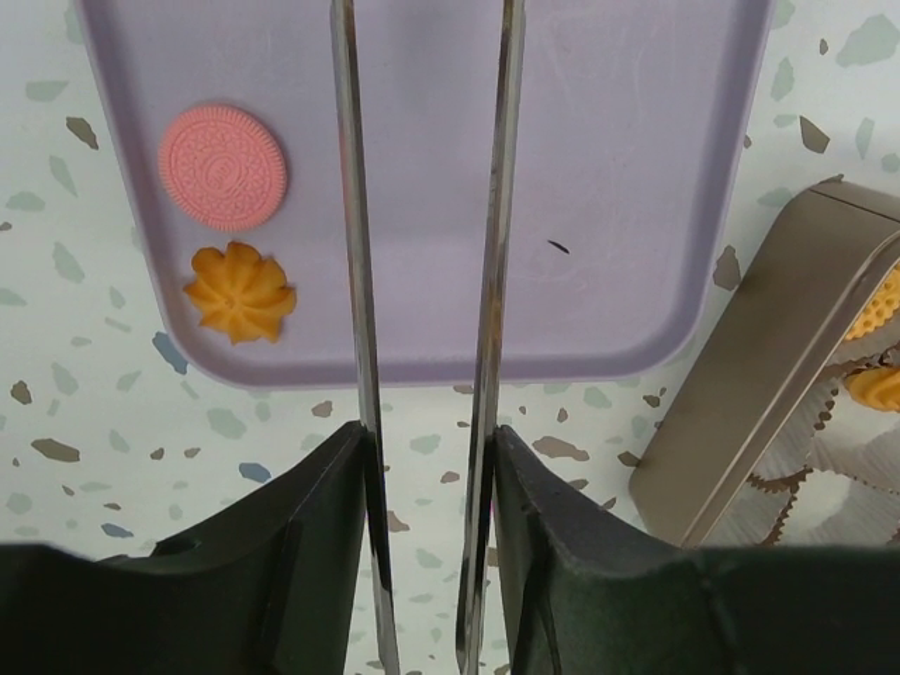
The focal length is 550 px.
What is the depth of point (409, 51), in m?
0.187
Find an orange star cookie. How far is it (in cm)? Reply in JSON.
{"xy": [241, 291], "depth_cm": 21.3}
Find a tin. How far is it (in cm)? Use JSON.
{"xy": [746, 408], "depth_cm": 21.8}
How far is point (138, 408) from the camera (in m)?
0.251
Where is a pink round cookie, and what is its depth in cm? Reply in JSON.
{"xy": [222, 148], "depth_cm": 19.2}
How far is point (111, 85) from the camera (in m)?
0.184
